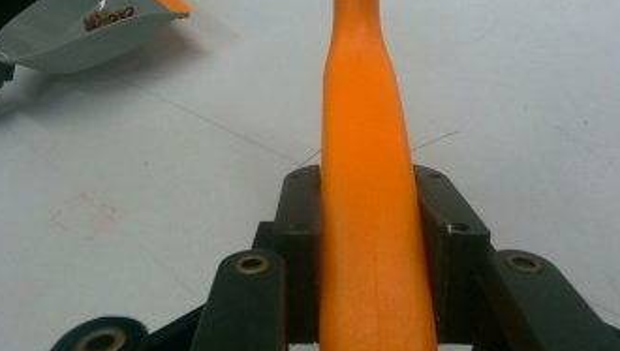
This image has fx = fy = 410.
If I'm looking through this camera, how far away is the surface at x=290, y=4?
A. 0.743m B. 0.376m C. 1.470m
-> B
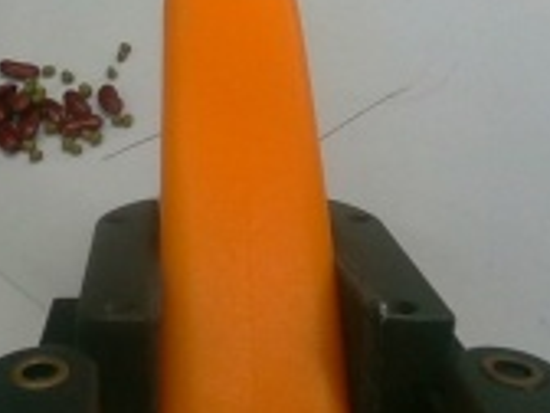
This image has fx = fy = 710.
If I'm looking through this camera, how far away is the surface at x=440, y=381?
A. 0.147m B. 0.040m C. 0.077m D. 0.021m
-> C
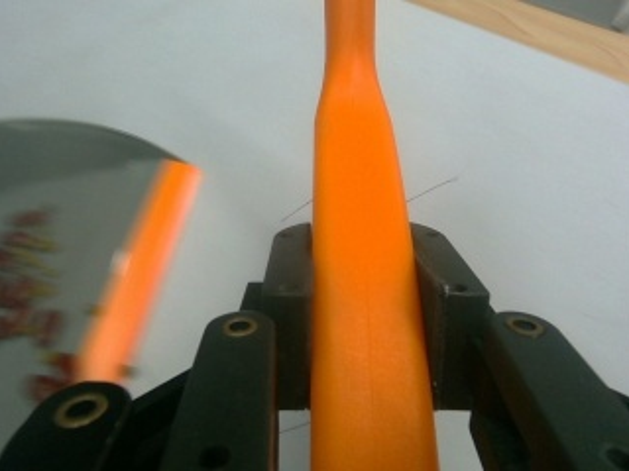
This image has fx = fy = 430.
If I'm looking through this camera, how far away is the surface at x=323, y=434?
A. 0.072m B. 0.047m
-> A
